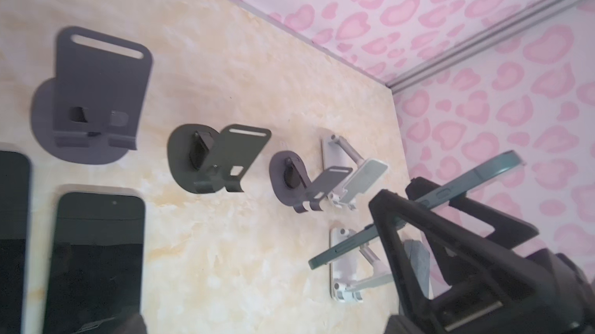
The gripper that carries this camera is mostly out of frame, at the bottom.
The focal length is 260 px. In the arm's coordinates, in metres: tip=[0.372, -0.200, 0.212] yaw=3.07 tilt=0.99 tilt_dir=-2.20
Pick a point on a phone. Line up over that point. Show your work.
Phone: at (100, 224)
Spot straight below the gripper: (127, 297)
Gap right in the image ≈ -0.032 m
Gap up in the image ≈ 0.059 m
Image right, in the arm's axes = (cos(yaw), sin(yaw)) = (cos(3.07), sin(3.07)) = (-0.997, 0.072)
Image up, in the arm's axes = (-sin(yaw), cos(yaw)) = (-0.072, -0.997)
Move = gap right * image right + gap up * image up = -0.032 * (-0.997, 0.072) + 0.059 * (-0.072, -0.997) = (0.028, -0.061) m
Goal = tip + move = (0.372, -0.200) + (0.028, -0.061) = (0.400, -0.261) m
Distance to move = sqrt(0.028^2 + (-0.061)^2) = 0.067 m
Lined up to begin with (within 0.02 m)? 0.067 >= 0.02, so no
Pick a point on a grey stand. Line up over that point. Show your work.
Grey stand: at (309, 191)
Spot straight below the gripper: (127, 297)
Gap right in the image ≈ 0.199 m
Gap up in the image ≈ 0.118 m
Image right, in the arm's axes = (cos(yaw), sin(yaw)) = (cos(3.07), sin(3.07)) = (-0.997, 0.072)
Image up, in the arm's axes = (-sin(yaw), cos(yaw)) = (-0.072, -0.997)
Move = gap right * image right + gap up * image up = 0.199 * (-0.997, 0.072) + 0.118 * (-0.072, -0.997) = (-0.207, -0.103) m
Goal = tip + move = (0.372, -0.200) + (-0.207, -0.103) = (0.165, -0.303) m
Distance to move = sqrt((-0.207)^2 + (-0.103)^2) = 0.231 m
Lined up to begin with (within 0.02 m)? 0.231 >= 0.02, so no
